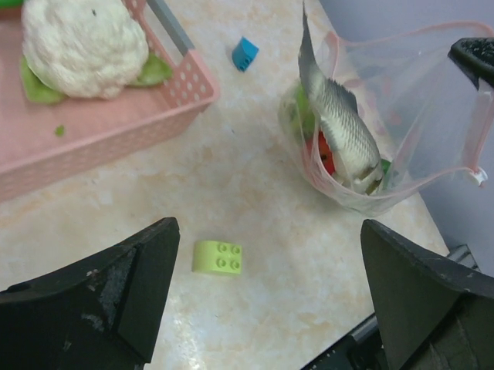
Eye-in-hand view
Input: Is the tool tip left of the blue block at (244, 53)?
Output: no
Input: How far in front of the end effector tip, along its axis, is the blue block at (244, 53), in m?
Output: Around 0.387 m to go.
